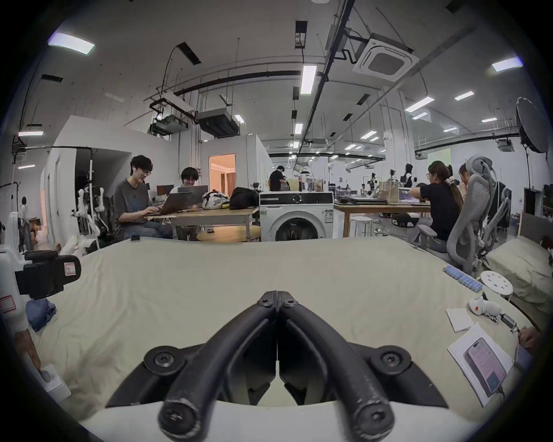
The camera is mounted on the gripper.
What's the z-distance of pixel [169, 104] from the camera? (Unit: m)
about 3.12 m
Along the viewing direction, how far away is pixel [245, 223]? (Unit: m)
about 1.34 m
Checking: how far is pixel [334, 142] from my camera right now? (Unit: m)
about 7.63 m
